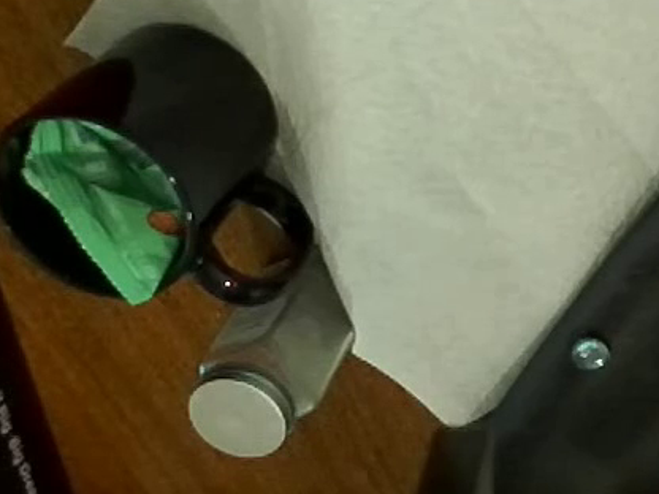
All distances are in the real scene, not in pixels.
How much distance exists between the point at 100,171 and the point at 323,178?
0.093 meters

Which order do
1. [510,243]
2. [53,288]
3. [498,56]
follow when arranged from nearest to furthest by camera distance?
1. [498,56]
2. [510,243]
3. [53,288]

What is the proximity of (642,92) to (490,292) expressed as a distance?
127 mm

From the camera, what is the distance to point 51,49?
56.5 centimetres

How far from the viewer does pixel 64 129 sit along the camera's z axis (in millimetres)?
490

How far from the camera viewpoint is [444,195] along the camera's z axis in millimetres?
529

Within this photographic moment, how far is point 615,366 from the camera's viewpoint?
54.6cm

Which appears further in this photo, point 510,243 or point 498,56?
point 510,243

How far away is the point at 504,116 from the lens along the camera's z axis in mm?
505

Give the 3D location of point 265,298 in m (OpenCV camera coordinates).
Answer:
(-0.026, 0.023, 0.520)

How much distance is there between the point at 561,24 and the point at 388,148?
0.094 meters

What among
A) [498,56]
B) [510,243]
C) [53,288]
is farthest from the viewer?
[53,288]

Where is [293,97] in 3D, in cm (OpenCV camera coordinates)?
(-1.3, -6.4, 52.7)

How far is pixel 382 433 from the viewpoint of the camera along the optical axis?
0.624 metres

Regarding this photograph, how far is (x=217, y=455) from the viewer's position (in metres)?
0.666

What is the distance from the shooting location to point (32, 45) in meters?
0.567

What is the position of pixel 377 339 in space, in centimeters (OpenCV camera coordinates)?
(2.4, 4.6, 57.8)

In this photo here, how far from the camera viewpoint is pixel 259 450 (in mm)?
509

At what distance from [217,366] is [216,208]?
0.217ft

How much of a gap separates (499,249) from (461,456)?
1.320ft

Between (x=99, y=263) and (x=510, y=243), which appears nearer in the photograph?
(x=99, y=263)

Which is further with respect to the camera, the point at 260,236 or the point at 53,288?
the point at 53,288

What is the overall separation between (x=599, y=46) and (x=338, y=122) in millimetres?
118
